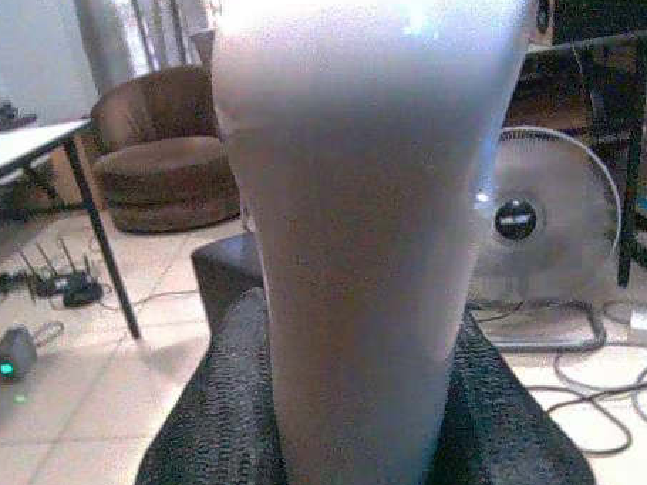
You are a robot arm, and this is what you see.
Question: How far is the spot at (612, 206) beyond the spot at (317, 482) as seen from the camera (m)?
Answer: 1.202

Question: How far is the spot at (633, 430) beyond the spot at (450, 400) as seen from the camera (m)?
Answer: 1.000

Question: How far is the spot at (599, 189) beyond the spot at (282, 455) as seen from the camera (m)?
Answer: 1.208

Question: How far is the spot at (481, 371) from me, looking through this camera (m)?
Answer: 0.070

